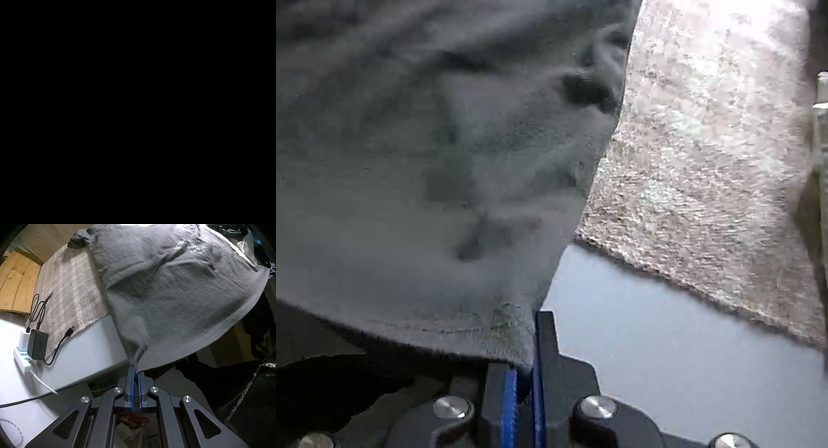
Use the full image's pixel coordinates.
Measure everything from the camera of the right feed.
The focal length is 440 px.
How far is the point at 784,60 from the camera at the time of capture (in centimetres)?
20.3

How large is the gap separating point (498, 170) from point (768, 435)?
0.17 m

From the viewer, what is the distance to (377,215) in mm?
169

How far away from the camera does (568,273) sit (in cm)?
18.1

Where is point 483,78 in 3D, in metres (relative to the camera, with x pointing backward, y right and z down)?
(-0.192, -0.031, -0.067)

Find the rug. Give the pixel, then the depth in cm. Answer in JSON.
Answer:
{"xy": [708, 104], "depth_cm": 19.9}

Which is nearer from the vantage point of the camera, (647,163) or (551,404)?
(551,404)

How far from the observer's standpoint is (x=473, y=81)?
0.627ft

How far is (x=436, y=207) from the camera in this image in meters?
0.17

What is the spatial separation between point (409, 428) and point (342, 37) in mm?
199

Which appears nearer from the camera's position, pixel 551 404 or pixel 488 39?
pixel 551 404

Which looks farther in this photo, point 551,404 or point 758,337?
point 758,337

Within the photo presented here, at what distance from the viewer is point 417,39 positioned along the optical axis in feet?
0.64

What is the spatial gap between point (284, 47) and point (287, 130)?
0.06 m

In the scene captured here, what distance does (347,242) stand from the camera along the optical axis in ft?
0.52

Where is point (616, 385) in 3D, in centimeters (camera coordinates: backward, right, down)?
(-17.0, 2.7, 6.6)

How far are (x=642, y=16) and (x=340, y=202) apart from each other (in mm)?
177

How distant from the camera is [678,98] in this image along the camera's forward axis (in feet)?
0.65
